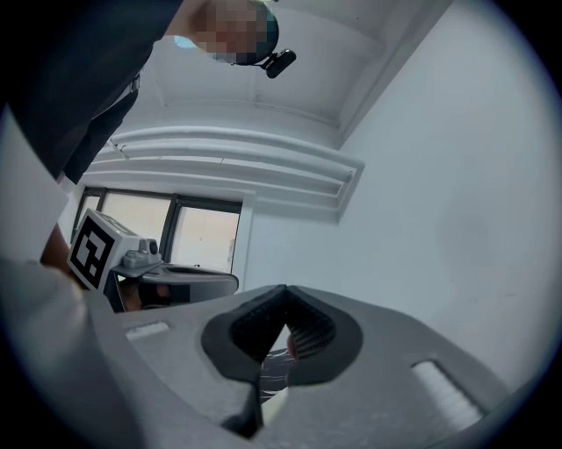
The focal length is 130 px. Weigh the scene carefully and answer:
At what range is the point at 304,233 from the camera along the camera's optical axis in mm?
1375

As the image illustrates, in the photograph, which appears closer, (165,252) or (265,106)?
(165,252)

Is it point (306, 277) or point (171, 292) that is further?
point (306, 277)

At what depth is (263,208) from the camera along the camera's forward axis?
4.497 ft

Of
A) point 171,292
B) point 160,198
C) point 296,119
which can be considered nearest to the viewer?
point 171,292

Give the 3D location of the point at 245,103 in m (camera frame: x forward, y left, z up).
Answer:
(1.609, 0.589, 1.833)

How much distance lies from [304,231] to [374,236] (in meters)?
0.679

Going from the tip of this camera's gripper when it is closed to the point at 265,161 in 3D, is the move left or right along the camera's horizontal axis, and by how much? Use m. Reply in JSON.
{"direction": "left", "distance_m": 0.161}

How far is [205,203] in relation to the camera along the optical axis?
4.917 feet

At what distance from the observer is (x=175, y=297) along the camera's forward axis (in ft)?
0.276

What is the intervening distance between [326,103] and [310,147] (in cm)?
141.0

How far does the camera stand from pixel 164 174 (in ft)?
4.061

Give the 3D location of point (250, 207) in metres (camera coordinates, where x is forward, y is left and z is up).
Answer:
(1.326, 0.335, 0.152)

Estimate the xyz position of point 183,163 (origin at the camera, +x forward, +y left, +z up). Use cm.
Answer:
(123.9, 113.8, 67.3)

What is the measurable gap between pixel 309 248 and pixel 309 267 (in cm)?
19.6

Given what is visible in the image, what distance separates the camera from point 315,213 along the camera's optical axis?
4.823ft

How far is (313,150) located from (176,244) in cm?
183.9

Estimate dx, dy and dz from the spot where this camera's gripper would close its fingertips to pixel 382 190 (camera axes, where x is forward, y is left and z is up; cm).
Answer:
(76.7, -76.7, 29.7)

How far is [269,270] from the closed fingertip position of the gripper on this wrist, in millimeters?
1179

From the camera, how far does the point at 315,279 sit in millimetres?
1254

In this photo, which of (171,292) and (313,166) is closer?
(171,292)

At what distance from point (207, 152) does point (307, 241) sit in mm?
1316

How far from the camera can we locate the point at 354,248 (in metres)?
1.117

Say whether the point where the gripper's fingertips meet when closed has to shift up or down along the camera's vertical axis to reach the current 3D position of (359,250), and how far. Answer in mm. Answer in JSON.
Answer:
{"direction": "down", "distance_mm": 190}

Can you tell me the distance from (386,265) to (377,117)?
4.220 ft

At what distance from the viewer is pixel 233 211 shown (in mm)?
1561

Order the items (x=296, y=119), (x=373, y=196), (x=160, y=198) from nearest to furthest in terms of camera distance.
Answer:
(x=373, y=196) → (x=160, y=198) → (x=296, y=119)
